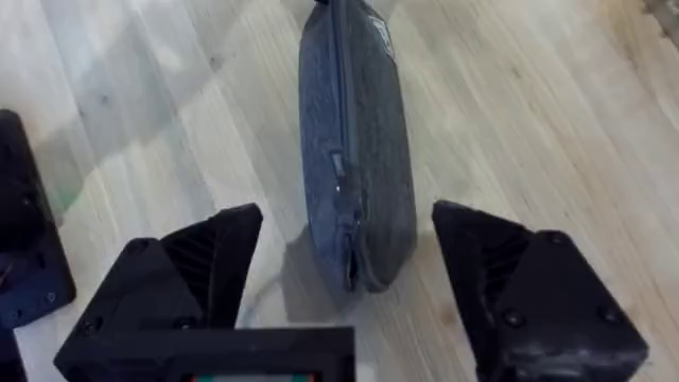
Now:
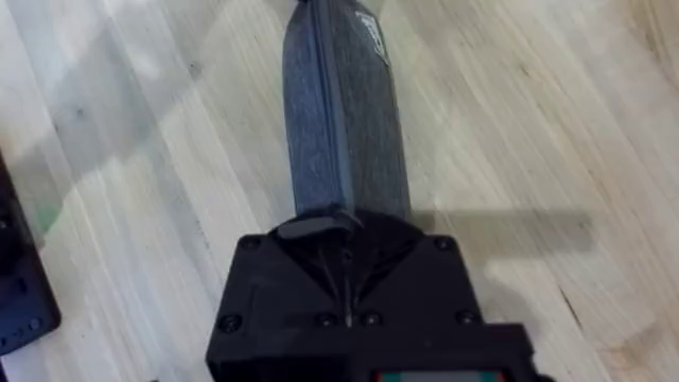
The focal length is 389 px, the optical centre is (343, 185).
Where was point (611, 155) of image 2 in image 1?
[594, 151]
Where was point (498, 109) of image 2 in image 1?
[493, 107]
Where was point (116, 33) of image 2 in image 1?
[142, 28]
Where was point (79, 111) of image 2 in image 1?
[103, 99]
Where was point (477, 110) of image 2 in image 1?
[475, 108]
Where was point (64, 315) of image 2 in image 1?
[79, 289]
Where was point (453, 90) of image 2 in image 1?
[453, 89]
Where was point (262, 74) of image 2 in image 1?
[278, 70]
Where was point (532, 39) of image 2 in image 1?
[524, 46]
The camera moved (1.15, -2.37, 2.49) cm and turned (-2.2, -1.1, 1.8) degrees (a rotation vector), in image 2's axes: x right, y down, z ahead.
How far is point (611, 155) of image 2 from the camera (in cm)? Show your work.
Same point in image 1: (594, 151)
Lens distortion: small
Corrected for the turn = (594, 151) rotated by (2.2, 1.1, -1.8) degrees = (604, 127)
Disparity in y = 127 - 155 = -28 px
Pixels from centre = 127 - 185 = -58 px
Depth = (focal length · move down - pixels from centre · move ahead) / disparity = (389 · (-2.37) - (-58) · 2.49) / (-28) = (-921.93 - (-144.42)) / (-28) = -777.51 / (-28) = 27.8 cm
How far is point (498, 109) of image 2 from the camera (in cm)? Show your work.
Same point in image 1: (493, 107)
Lens distortion: small
Corrected for the turn = (493, 107) rotated by (2.2, 1.1, -1.8) degrees = (500, 86)
Disparity in y = 86 - 109 = -23 px
Pixels from centre = 86 - 185 = -99 px
Depth = (focal length · move down - pixels from centre · move ahead) / disparity = (389 · (-2.37) - (-99) · 2.49) / (-23) = (-921.93 - (-246.51)) / (-23) = -675.42 / (-23) = 29.4 cm
